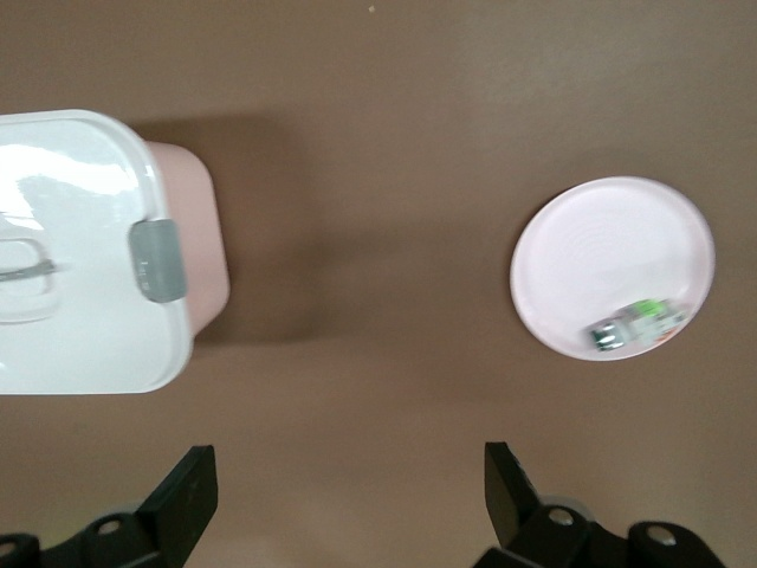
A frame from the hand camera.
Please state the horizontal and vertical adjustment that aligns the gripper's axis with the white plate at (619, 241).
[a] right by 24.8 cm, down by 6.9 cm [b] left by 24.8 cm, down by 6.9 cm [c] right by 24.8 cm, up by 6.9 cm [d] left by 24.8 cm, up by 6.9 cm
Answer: [c] right by 24.8 cm, up by 6.9 cm
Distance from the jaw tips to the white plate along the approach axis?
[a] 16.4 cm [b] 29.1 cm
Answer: [b] 29.1 cm
